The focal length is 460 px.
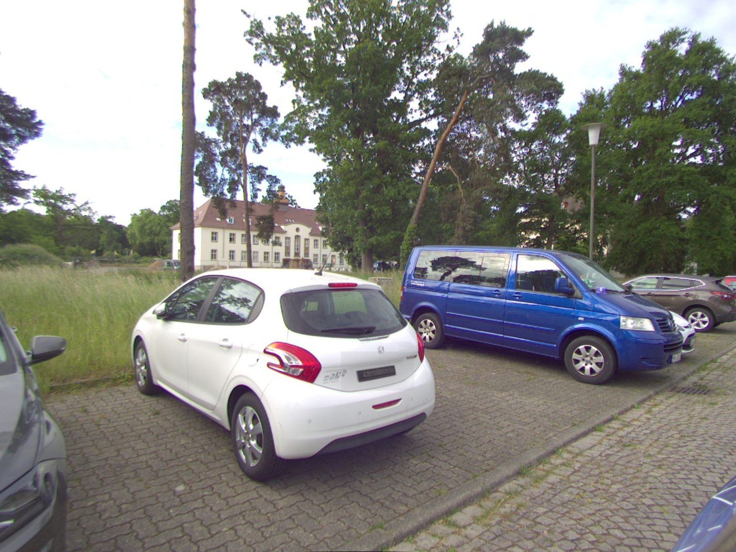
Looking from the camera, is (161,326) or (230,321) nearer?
(230,321)

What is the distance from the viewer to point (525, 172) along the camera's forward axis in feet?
170

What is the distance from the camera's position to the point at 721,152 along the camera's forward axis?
51911mm

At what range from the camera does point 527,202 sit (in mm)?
44879

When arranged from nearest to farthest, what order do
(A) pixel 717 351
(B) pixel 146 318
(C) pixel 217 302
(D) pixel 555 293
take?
(C) pixel 217 302 → (B) pixel 146 318 → (D) pixel 555 293 → (A) pixel 717 351

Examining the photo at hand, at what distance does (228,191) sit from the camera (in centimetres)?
5036

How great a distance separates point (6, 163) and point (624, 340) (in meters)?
45.5

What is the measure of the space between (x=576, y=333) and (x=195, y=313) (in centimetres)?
558

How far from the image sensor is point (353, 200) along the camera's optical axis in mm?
43877

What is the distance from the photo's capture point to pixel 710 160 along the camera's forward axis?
154 ft

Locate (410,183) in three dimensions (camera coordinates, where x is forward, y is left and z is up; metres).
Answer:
(38.07, -3.50, 7.45)

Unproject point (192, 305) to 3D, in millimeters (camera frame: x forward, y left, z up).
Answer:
(4488, 1739, -284)

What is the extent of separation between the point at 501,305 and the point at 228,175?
1851 inches

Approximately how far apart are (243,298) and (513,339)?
5156 millimetres

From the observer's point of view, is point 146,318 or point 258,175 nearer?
point 146,318

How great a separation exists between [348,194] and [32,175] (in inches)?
1053

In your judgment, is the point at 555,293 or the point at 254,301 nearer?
the point at 254,301

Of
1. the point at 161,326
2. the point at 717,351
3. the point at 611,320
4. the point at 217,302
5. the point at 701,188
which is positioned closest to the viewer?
the point at 217,302

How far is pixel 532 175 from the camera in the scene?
46.9 metres

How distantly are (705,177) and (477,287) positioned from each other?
49279 millimetres

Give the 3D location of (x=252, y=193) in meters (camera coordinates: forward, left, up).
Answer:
(50.92, 12.99, 8.85)

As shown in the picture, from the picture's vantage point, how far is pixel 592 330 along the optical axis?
700cm

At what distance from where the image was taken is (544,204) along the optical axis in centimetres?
4389
